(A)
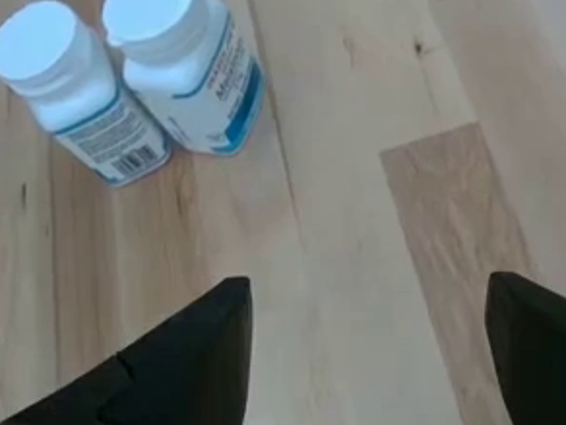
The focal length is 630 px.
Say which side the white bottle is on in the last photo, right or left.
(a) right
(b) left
(b) left
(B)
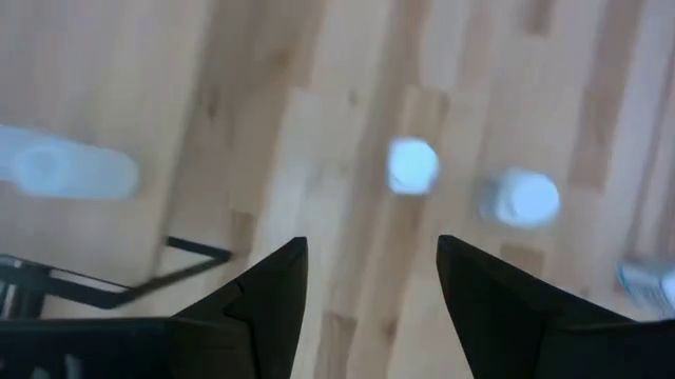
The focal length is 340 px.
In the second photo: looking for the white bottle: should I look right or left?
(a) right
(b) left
(a) right
